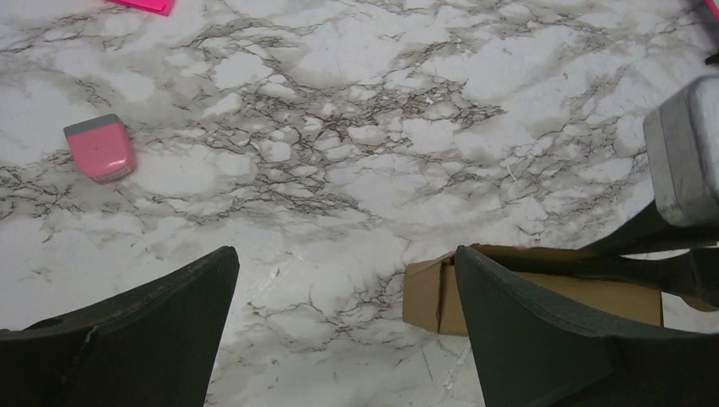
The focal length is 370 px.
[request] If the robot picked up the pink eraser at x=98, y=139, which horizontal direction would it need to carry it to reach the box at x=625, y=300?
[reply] right
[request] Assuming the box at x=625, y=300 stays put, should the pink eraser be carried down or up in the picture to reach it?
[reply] down
